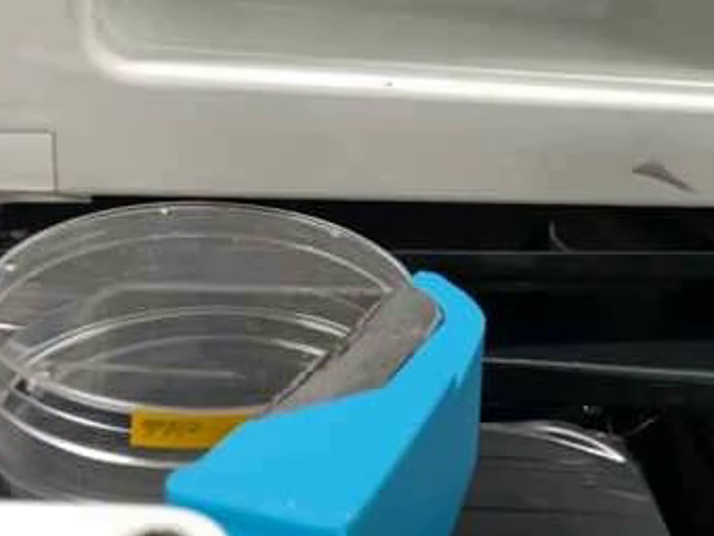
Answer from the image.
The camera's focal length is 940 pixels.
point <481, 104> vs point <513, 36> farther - point <513, 36>
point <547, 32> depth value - 49 cm
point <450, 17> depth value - 51 cm
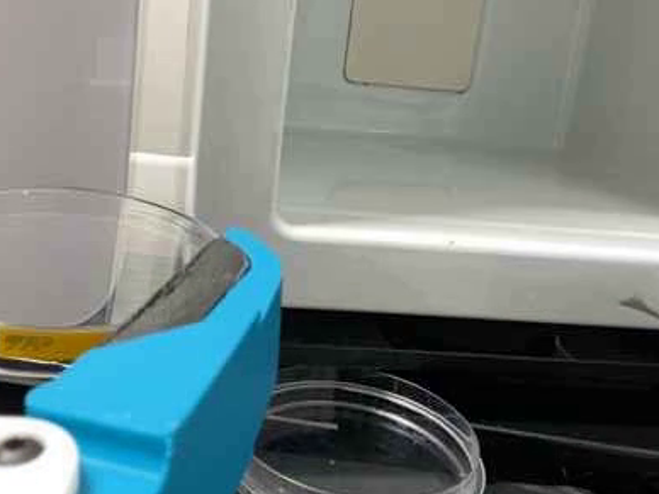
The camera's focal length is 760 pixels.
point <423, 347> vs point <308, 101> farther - point <308, 101>
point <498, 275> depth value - 34 cm
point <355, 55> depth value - 58 cm
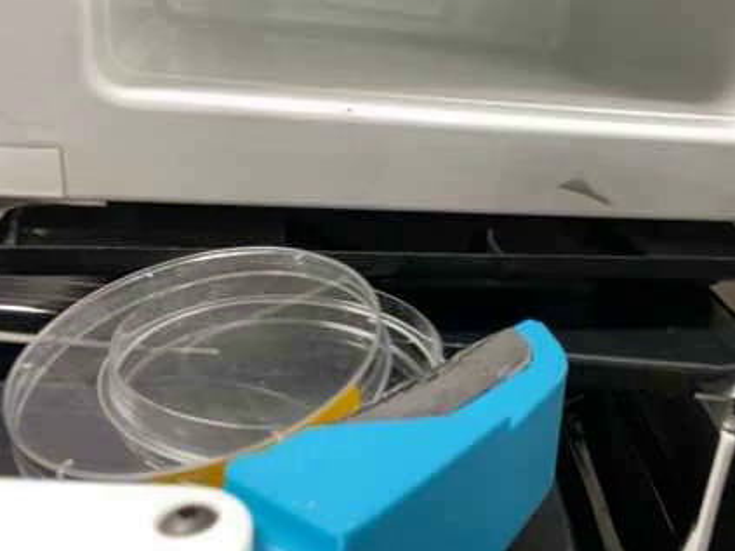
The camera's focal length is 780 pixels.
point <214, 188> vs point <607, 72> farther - point <607, 72>
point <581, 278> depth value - 28 cm
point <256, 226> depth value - 27 cm
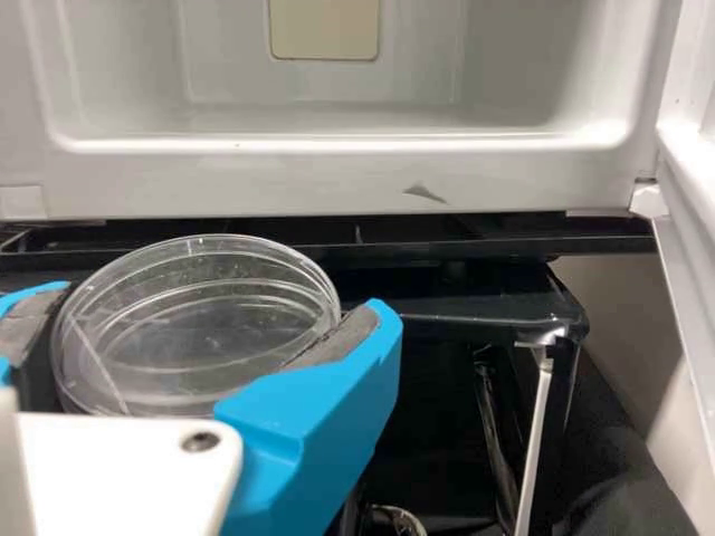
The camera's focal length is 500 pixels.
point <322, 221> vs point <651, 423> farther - point <651, 423>
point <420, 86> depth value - 49 cm
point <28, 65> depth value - 21 cm
